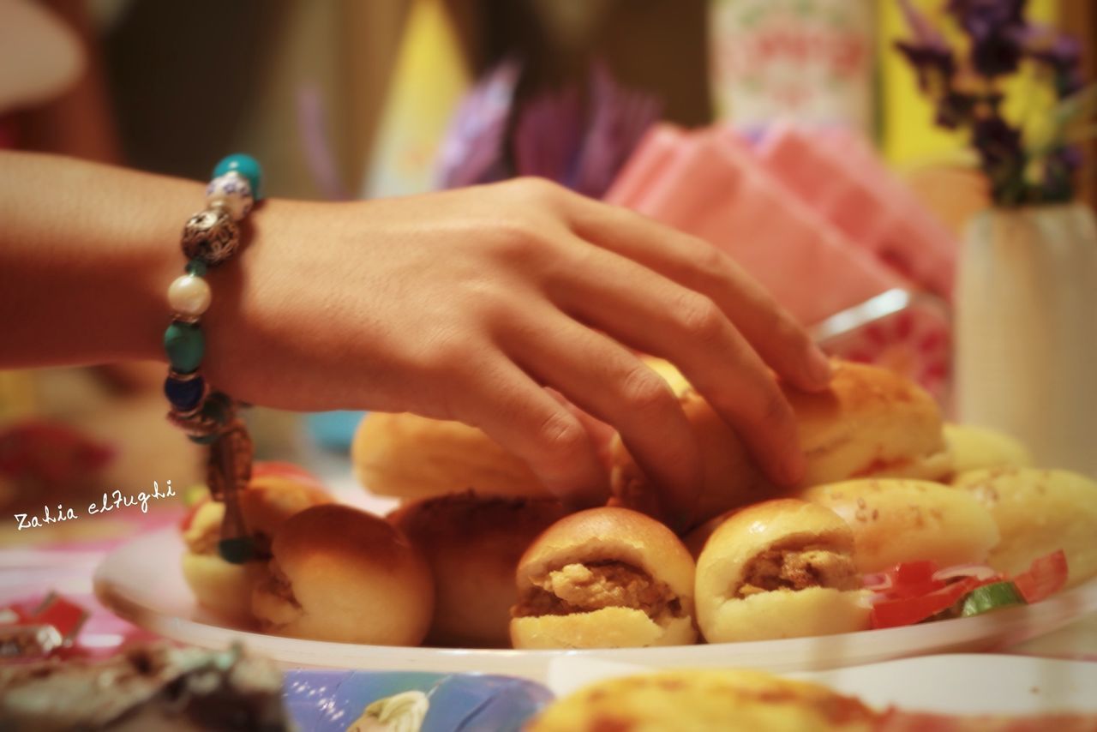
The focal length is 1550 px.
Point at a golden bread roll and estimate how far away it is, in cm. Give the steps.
Position in the image: (825, 428)
Endpoints: (614, 471), (940, 418)
Apparent size = √((940 - 614)² + (471 - 418)²) = 330 px
Physical size ≈ 8.0 cm
Distance from the camera = focal length × physical size / apparent size = 1550 × 8.0 / 330 = 37.6 cm
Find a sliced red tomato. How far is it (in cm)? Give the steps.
Position in the image: (920, 605)
Endpoints: (872, 621), (980, 583)
Apparent size = √((980 - 872)² + (621 - 583)²) = 114 px
Physical size ≈ 2.4 cm
Distance from the camera = focal length × physical size / apparent size = 1550 × 2.4 / 114 = 32.6 cm
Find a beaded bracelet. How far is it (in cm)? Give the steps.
Position in the image: (190, 348)
Endpoints: (216, 167), (226, 559)
Apparent size = √((226 - 216)² + (559 - 167)²) = 392 px
Physical size ≈ 9.1 cm
Distance from the camera = focal length × physical size / apparent size = 1550 × 9.1 / 392 = 36.0 cm
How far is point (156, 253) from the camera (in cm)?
35.6
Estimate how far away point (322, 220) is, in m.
0.362
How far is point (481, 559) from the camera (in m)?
0.354
